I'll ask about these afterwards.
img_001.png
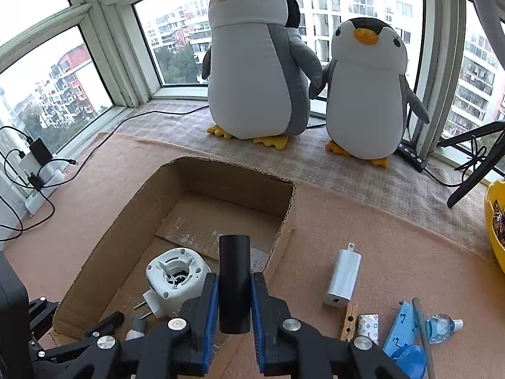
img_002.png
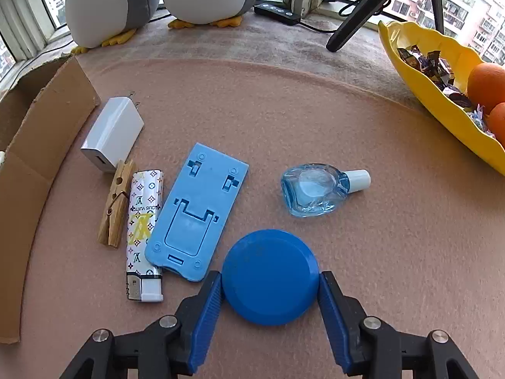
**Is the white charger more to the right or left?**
Left.

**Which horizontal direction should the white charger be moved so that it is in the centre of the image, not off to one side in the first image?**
Left.

